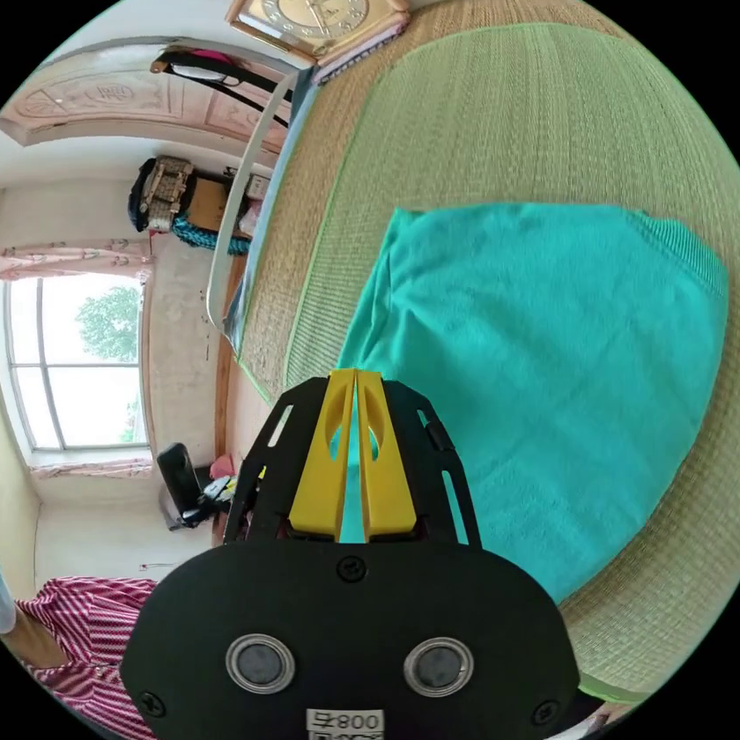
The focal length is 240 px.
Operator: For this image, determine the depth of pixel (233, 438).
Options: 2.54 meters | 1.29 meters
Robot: 2.54 meters
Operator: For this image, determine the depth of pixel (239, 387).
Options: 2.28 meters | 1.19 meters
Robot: 2.28 meters
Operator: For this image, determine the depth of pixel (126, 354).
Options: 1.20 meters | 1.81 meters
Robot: 1.81 meters
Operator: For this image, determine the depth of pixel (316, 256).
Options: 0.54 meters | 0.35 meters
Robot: 0.35 meters
